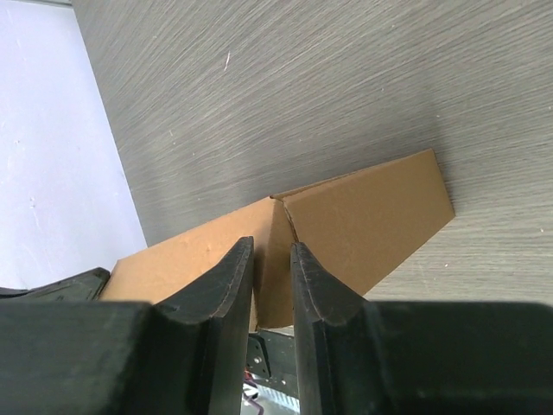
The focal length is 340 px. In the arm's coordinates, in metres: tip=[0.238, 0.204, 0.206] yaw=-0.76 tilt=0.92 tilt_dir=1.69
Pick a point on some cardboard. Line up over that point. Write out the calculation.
Cardboard: pixel (364, 220)
Going straight down, the gripper lands at: (410, 188)
Error right in the picture ≈ 0.008 m (measured parallel to the ground, though from here the point appears left of the landing spot)
Error up in the picture ≈ -0.002 m
Picture right, in the arm's axes = (cos(yaw), sin(yaw)) = (cos(-0.76), sin(-0.76)) = (0.725, -0.689)
Picture up, in the arm's axes = (-sin(yaw), cos(yaw)) = (0.689, 0.725)
Move = error right × picture right + error up × picture up = 0.008 × (0.725, -0.689) + (-0.002) × (0.689, 0.725) = (0.004, -0.007) m
Goal = tip + move = (0.238, 0.204) + (0.004, -0.007) = (0.242, 0.197) m
Length of the move = √(0.004² + (-0.007)²) = 0.008 m
Already lined up (within 0.02 m)? 0.008 < 0.02, so yes
